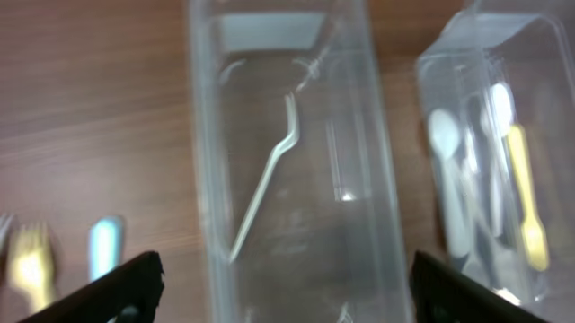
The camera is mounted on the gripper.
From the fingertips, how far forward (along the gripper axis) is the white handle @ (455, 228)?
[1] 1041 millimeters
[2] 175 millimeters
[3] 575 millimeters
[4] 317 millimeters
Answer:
[2] 175 millimeters
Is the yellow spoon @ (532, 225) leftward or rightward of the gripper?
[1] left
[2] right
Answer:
[2] right
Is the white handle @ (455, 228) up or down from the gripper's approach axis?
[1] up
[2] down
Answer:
[2] down
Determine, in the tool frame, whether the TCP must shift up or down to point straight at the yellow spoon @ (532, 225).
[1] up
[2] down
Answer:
[2] down
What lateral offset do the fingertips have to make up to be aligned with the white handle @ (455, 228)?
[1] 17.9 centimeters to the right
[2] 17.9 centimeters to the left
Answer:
[1] 17.9 centimeters to the right
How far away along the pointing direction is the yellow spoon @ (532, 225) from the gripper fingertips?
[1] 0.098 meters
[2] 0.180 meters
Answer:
[2] 0.180 meters
